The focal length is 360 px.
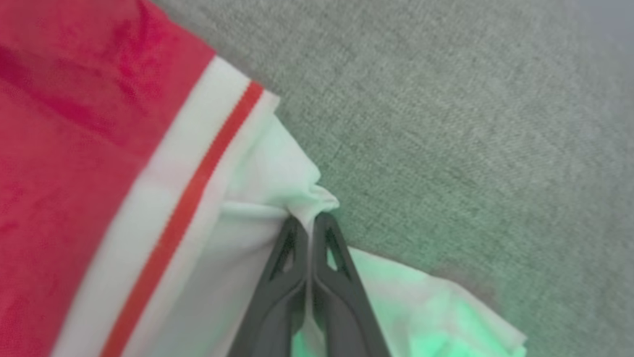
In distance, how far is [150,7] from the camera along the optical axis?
88mm

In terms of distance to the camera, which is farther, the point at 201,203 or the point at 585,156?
the point at 585,156

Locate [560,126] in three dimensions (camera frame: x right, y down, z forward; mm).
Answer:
(82, -18, 123)

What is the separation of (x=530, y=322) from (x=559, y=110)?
0.071 meters

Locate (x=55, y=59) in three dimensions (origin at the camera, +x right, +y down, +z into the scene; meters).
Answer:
(-0.064, -0.029, 0.082)

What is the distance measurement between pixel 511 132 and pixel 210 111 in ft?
0.307

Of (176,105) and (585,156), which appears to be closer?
(176,105)

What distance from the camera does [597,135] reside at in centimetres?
12.8

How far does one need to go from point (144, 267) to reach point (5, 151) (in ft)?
0.141

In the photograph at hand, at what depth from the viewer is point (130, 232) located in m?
0.086

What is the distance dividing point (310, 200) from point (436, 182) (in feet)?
0.135

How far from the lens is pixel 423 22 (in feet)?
0.360

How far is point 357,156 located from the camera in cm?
10.7

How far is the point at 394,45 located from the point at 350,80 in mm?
17

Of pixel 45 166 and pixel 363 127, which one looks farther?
pixel 363 127

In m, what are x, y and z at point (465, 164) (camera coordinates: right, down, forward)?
(0.046, -0.004, 0.113)

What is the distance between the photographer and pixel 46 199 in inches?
3.22

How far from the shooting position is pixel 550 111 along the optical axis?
0.121 m

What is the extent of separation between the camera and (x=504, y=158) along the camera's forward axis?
0.117 m

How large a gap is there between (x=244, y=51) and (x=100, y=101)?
0.131 ft

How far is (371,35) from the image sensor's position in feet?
0.346
